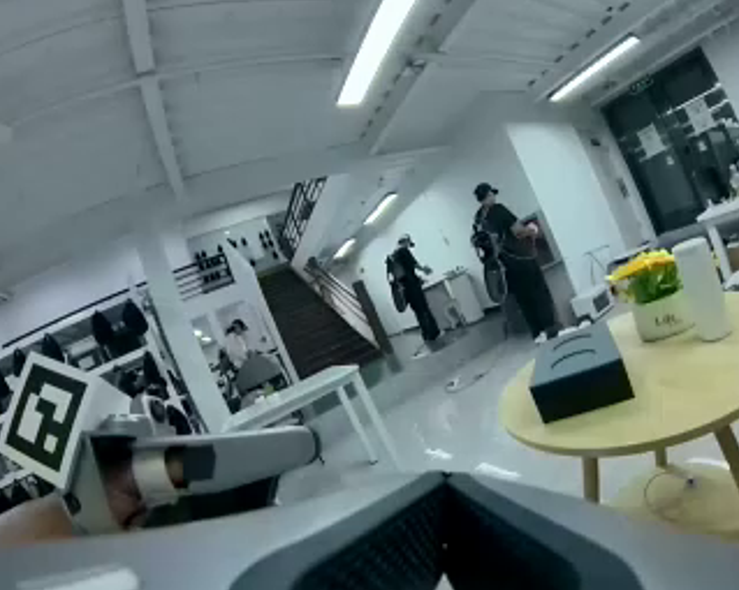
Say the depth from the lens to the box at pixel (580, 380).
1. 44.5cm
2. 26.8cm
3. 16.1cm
1
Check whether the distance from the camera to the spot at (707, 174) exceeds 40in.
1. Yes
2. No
1
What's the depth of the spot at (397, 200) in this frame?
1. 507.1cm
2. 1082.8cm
1
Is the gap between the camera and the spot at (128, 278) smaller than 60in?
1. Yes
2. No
2
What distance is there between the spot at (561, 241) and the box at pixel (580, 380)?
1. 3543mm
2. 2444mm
1
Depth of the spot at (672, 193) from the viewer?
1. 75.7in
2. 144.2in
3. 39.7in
2
